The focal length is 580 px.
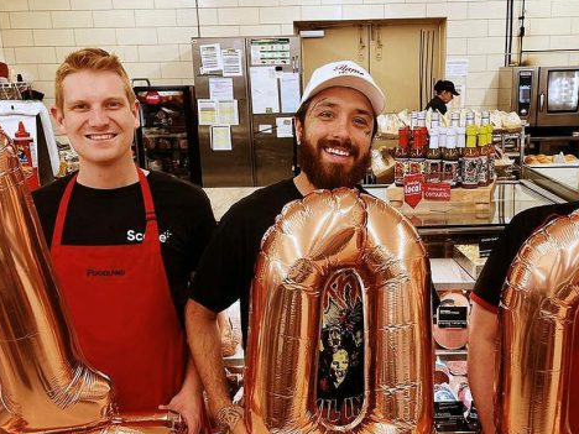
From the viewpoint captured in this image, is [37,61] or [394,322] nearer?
[394,322]

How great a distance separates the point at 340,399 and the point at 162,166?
18.9ft

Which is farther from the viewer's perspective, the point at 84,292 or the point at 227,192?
the point at 227,192

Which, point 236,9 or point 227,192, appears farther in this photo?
point 236,9

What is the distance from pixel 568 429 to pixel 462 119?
4.49ft

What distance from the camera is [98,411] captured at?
113 centimetres

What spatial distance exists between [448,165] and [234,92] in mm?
4586

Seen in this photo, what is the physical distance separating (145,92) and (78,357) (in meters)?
5.71

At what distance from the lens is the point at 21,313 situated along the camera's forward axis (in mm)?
1037

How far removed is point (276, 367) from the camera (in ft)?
3.27

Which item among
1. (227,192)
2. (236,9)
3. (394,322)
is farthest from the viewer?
(236,9)

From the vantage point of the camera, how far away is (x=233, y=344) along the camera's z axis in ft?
6.18

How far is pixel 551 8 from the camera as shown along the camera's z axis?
22.0 ft

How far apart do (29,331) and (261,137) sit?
552 centimetres

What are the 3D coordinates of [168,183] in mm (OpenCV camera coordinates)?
(-304, -83, 1514)

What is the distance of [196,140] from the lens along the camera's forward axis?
6830 millimetres

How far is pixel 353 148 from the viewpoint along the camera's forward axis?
1328mm

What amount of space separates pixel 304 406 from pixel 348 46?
6606 millimetres

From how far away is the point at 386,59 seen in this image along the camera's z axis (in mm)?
7116

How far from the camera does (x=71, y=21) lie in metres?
7.07

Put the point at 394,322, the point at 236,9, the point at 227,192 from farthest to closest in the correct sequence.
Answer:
the point at 236,9 → the point at 227,192 → the point at 394,322

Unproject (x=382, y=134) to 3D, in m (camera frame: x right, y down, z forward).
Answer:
(0.46, -0.40, 2.84)

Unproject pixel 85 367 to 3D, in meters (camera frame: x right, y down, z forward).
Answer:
(-0.39, 0.29, 1.13)
